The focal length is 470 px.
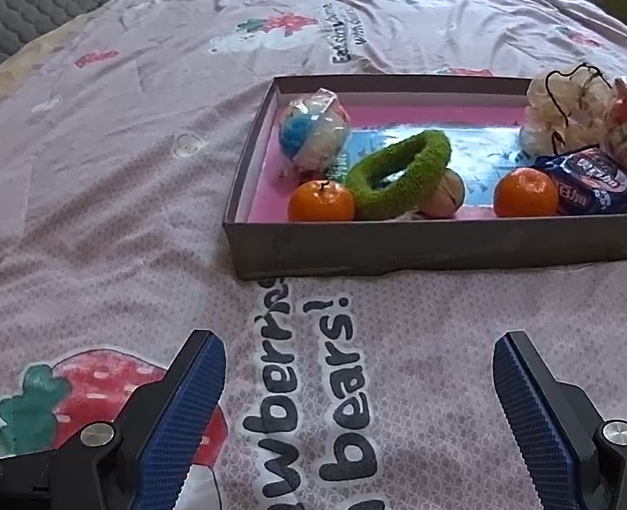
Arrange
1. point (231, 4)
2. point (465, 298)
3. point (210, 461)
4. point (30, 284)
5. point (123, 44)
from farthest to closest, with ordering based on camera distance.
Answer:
point (231, 4)
point (123, 44)
point (30, 284)
point (465, 298)
point (210, 461)

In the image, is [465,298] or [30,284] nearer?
[465,298]

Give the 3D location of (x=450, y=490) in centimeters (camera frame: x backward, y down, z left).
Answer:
(-16.5, 9.4, -5.1)

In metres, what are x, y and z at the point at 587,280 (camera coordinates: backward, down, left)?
(-0.239, 0.017, -0.156)

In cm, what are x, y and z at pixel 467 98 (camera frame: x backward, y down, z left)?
(-41.4, -14.8, -14.5)

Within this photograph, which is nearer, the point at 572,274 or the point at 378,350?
the point at 378,350

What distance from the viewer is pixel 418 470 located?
0.172 metres

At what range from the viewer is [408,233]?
0.803 ft

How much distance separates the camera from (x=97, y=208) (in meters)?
0.315

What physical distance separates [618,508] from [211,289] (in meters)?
0.228

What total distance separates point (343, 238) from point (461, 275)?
69mm

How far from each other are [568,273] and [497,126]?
18.9 cm

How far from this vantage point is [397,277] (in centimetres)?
25.5

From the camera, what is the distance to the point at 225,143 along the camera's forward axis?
0.377 metres

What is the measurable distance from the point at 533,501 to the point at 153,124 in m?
0.407

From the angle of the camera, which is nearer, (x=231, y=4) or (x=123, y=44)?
(x=123, y=44)

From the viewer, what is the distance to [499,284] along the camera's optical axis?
9.64 inches

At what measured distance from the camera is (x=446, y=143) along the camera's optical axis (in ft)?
0.898

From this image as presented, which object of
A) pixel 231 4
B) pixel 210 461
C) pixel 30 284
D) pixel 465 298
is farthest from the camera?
pixel 231 4

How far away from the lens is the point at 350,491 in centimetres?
16.9

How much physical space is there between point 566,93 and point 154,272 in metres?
0.336

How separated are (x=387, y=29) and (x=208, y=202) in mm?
427

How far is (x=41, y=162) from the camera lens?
1.212ft
